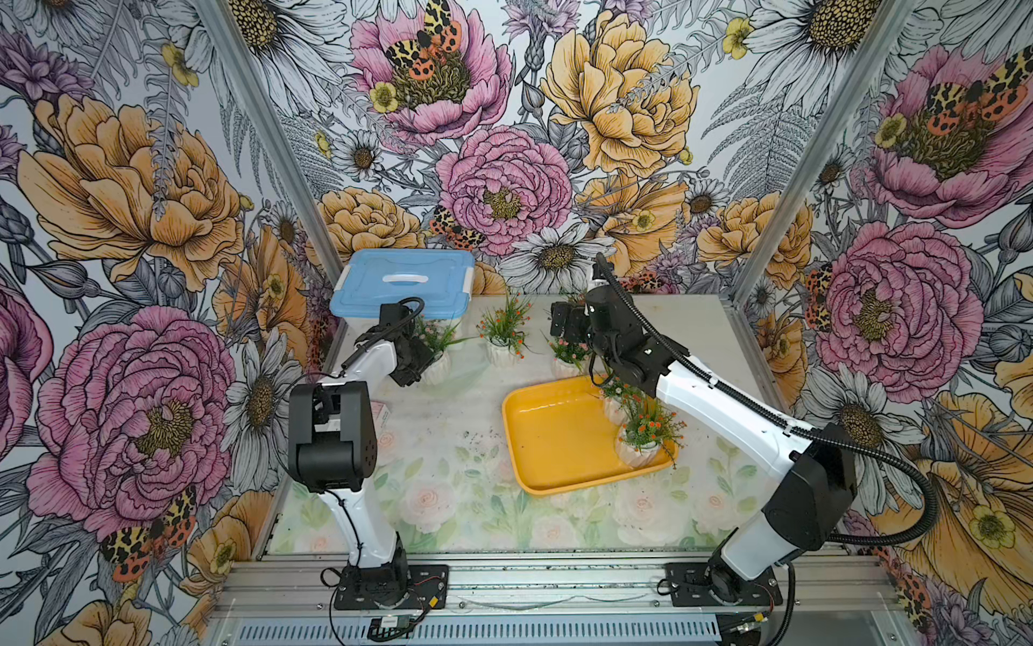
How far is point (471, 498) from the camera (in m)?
0.866
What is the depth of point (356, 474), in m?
0.516
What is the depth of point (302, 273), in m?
1.028
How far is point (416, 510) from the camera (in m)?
0.847
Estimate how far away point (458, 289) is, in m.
1.008
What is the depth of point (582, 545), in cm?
80.5
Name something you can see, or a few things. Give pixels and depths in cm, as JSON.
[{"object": "yellow plastic tray", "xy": [560, 437], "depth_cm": 94.7}]
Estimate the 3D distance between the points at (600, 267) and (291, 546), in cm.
80.3
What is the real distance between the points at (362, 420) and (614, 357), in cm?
35.1
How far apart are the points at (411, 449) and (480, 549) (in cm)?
27.0
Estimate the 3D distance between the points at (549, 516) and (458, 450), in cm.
24.7
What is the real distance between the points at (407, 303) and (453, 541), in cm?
50.5
